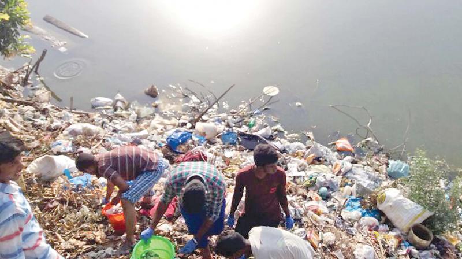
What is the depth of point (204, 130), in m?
5.469
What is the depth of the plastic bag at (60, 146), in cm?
435.2
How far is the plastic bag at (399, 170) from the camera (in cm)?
513.7
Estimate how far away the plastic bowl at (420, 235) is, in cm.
361.5
